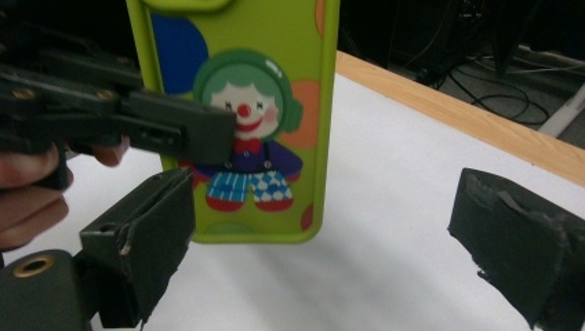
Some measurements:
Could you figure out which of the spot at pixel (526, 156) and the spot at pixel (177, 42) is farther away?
The spot at pixel (526, 156) is more distant.
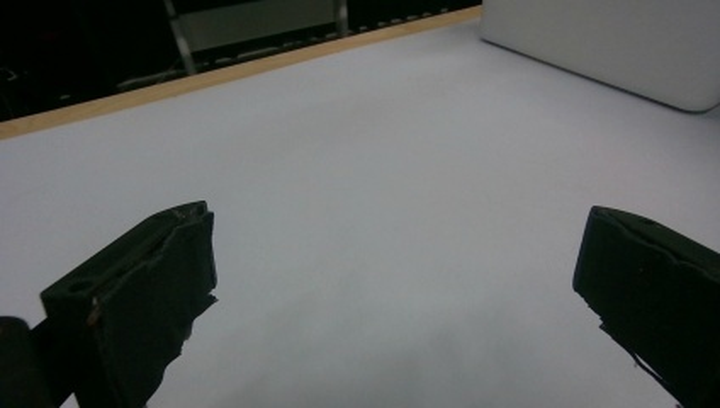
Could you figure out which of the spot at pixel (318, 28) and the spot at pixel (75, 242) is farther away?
The spot at pixel (318, 28) is more distant.
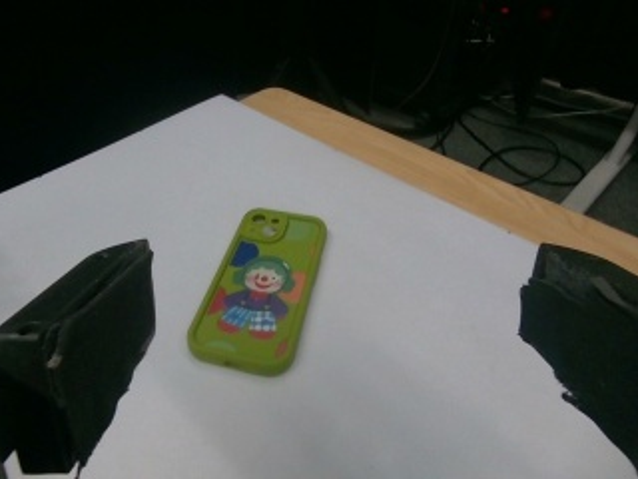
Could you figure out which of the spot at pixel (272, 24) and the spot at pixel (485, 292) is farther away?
The spot at pixel (272, 24) is more distant.
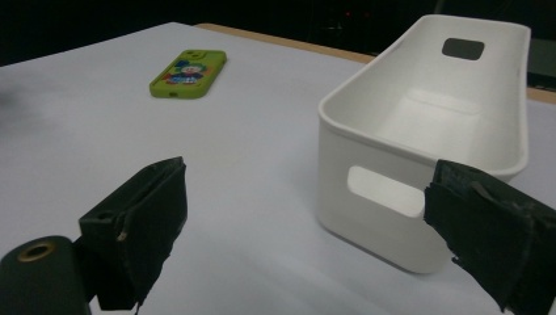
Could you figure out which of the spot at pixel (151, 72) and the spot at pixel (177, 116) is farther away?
The spot at pixel (151, 72) is more distant.
